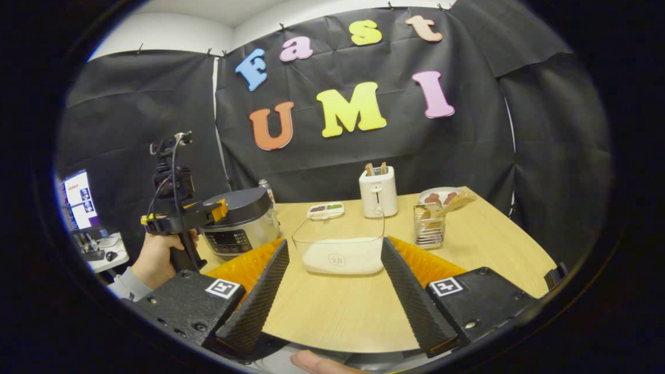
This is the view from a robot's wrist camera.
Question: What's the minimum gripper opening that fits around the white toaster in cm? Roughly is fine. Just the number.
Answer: 13

